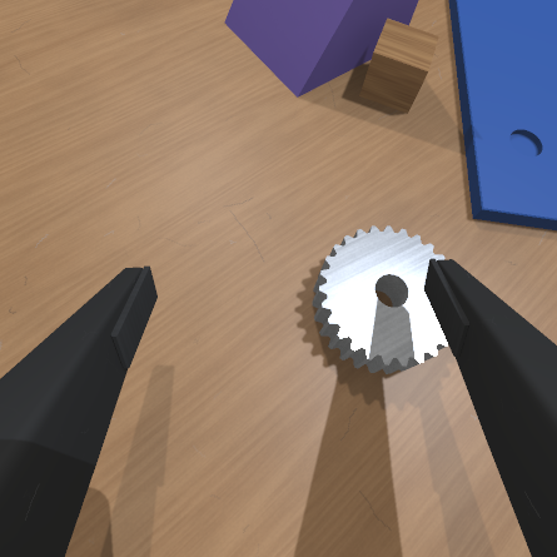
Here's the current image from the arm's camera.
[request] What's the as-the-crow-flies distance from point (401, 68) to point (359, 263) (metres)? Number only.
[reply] 0.10
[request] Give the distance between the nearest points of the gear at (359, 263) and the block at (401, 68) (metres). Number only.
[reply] 0.08
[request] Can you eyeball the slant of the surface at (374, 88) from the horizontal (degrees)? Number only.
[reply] 90
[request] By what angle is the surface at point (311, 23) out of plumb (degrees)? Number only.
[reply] 31
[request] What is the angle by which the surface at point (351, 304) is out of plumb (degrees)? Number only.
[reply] 90
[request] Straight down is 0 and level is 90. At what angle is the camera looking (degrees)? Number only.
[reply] 21
